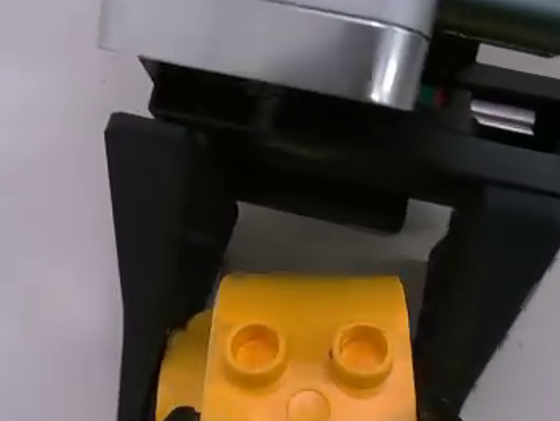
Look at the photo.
<question>Which one is more distant from the lens: the spot at (154, 29) or the spot at (495, 312)?</question>
<answer>the spot at (495, 312)</answer>
<question>Depth reading at the spot at (532, 299) in centimetres?</question>
<answer>about 18.7 cm</answer>
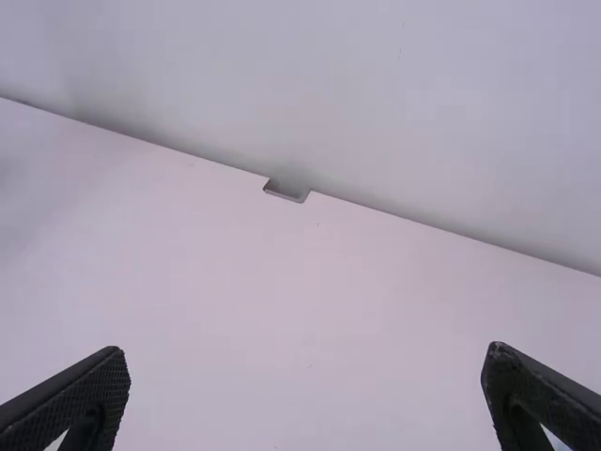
<question>Which one is more distant from the lens: the spot at (366, 410) or the spot at (165, 321)?</question>
<answer>the spot at (165, 321)</answer>
<question>Depth reading at the spot at (285, 59) in centimetres?</question>
<answer>about 43.2 cm</answer>
